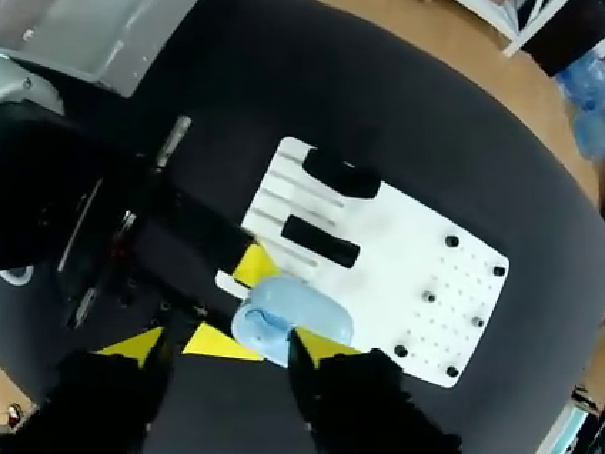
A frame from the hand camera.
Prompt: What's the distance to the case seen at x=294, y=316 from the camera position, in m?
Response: 0.12 m from the camera.

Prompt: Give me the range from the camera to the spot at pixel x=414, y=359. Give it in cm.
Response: Estimated at 28 cm.

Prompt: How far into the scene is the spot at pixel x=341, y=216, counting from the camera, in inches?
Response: Around 11 in.

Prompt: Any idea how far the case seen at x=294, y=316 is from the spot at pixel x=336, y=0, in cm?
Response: 146 cm or so.

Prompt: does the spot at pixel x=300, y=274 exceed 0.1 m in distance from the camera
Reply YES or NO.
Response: YES

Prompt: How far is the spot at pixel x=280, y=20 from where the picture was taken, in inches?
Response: Its depth is about 12 in.

